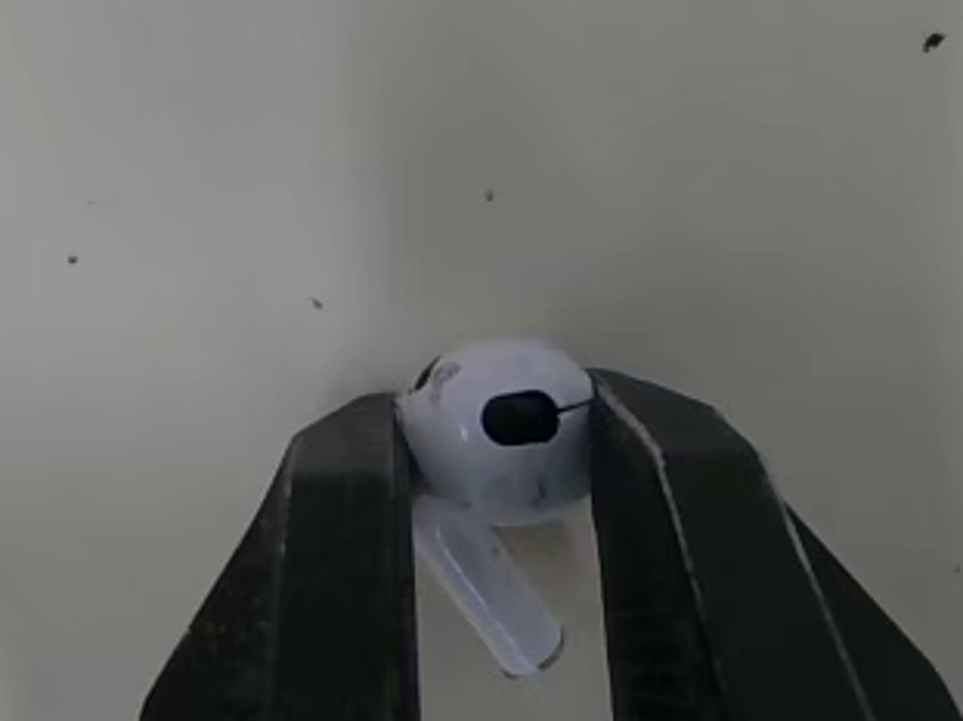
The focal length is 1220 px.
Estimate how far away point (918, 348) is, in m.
0.105
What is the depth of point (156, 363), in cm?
10.3
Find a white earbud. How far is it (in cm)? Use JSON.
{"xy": [496, 416], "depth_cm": 9.1}
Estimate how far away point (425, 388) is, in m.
0.096
